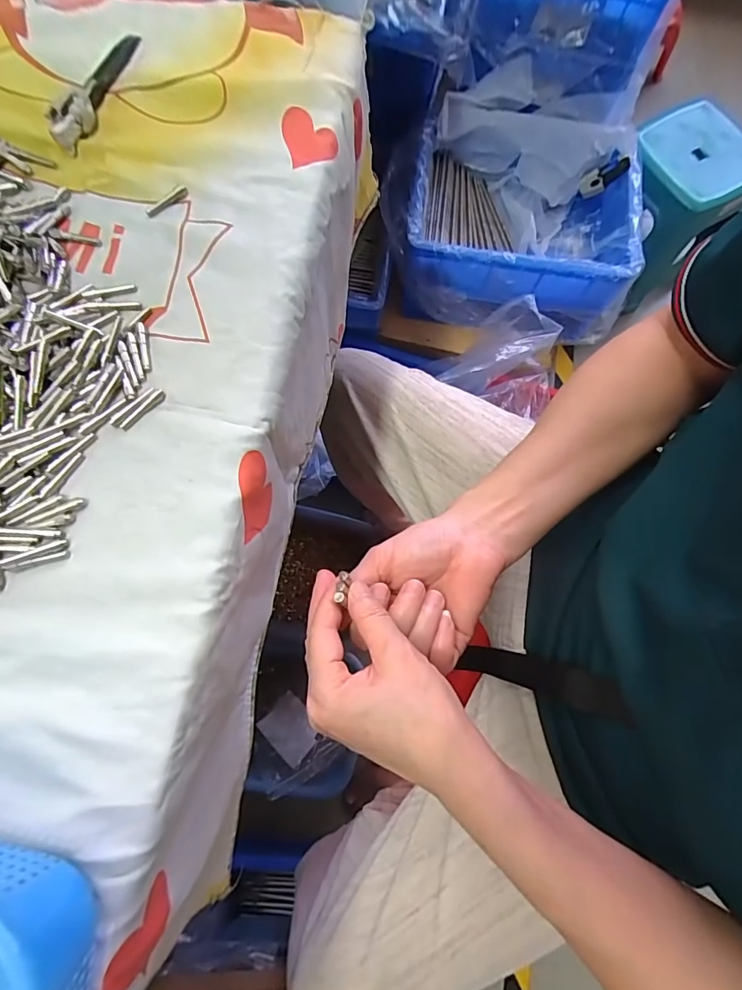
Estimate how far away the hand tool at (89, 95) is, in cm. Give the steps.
Opposite edges: (141, 40), (52, 136)
Real span across the line of sight ≈ 8.4 cm
Span in the image = √((141 − 52)² + (136 − 40)²) = 131 px
Focal length ≈ 460 px
Depth = focal length × real span ÷ span in the image = 460 × 8.4 ÷ 131 = 29.5 cm
